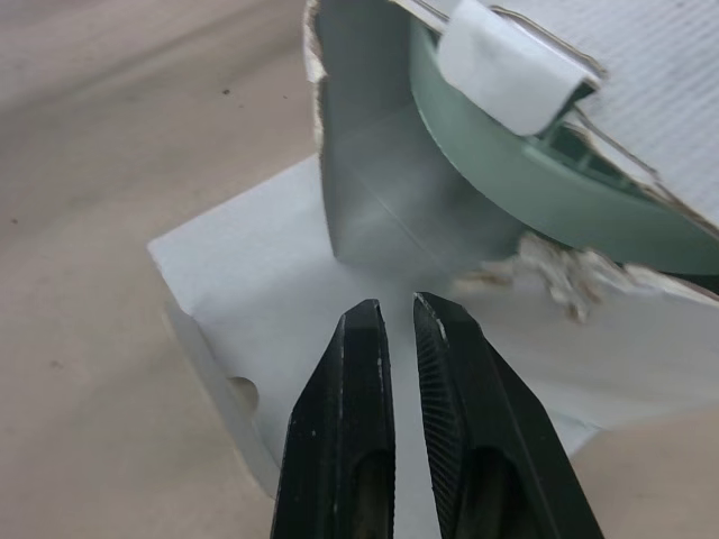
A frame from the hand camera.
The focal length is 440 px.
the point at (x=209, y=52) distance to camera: 22 centimeters
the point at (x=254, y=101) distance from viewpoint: 21 centimeters
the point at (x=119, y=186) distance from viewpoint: 19 centimeters
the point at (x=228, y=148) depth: 19 centimeters
